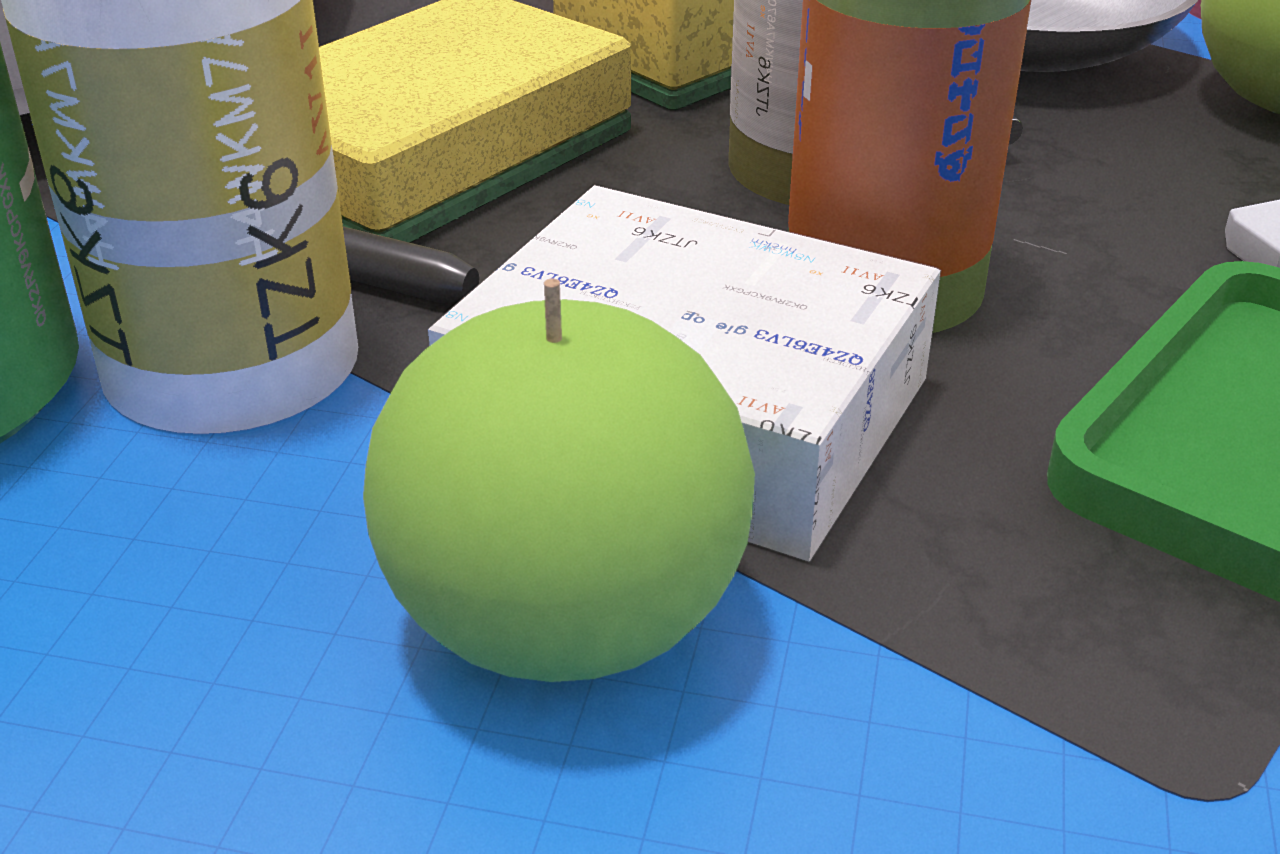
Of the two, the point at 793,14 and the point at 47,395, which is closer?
the point at 47,395

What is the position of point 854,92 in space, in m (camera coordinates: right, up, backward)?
(0.045, 0.070, -0.315)

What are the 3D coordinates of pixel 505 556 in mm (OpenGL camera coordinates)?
(-20, -19, -223)

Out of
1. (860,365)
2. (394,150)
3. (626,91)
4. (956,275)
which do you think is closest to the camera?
(860,365)

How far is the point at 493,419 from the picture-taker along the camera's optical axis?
225 mm

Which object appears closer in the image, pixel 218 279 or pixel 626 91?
pixel 218 279

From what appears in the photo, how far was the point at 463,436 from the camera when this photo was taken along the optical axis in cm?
22.5

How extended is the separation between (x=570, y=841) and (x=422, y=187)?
19.3 centimetres

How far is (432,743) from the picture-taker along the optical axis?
24.8 cm

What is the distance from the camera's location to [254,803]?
238mm

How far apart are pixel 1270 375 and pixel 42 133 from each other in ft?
0.846

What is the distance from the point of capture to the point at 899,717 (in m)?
0.253

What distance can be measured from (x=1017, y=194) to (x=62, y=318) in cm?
24.1

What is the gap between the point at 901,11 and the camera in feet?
0.986

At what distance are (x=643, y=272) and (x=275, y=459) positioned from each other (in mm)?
85

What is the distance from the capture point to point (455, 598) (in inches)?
9.02

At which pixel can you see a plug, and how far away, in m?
(408, 267), 0.351 m

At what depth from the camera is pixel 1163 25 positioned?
44.0 cm
